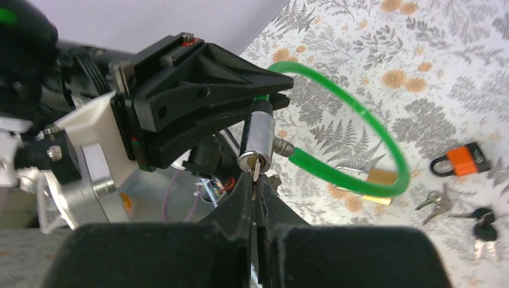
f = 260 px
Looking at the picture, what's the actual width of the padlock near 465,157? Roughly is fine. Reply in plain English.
Side to side, the width of the padlock near 465,157 is about 4 centimetres.

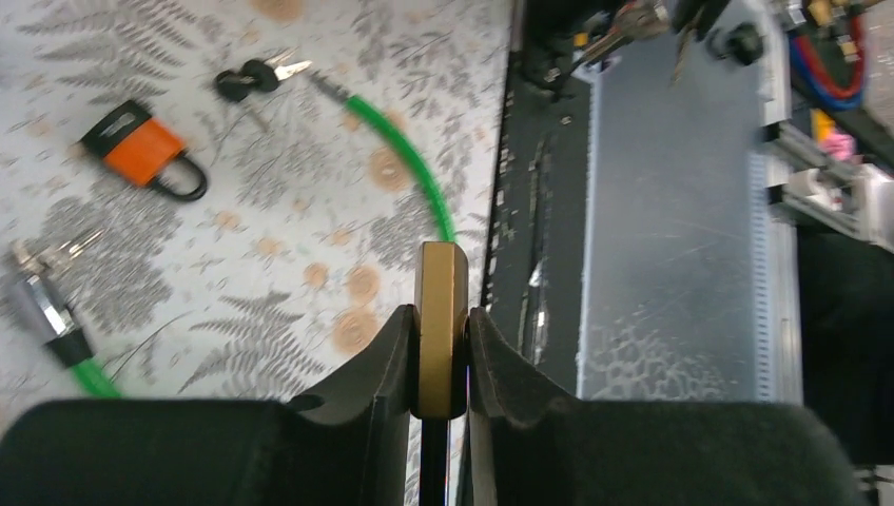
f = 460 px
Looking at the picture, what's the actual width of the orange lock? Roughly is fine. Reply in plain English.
Side to side, the width of the orange lock is about 4 centimetres.

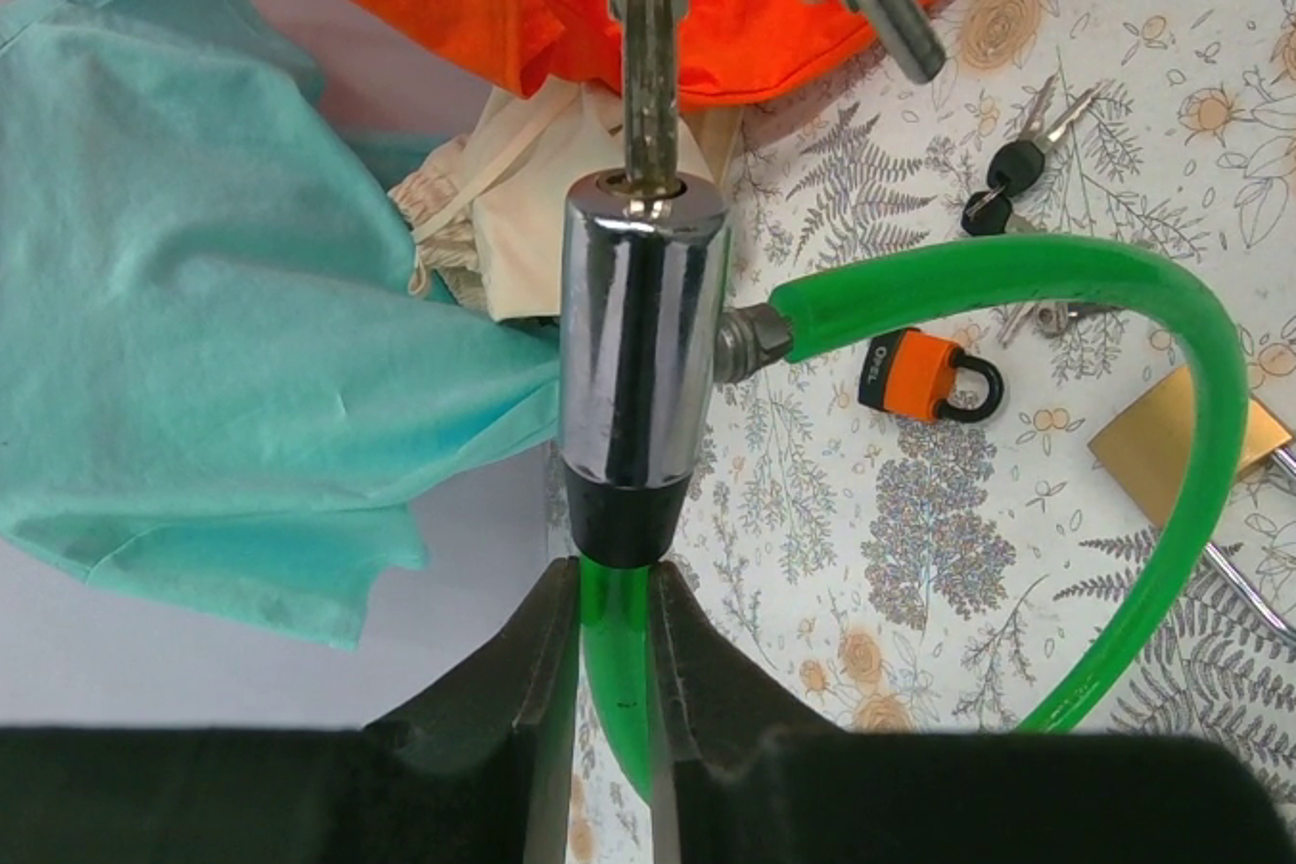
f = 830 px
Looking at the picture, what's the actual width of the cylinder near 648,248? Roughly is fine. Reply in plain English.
Side to side, the width of the cylinder near 648,248 is about 2 centimetres.

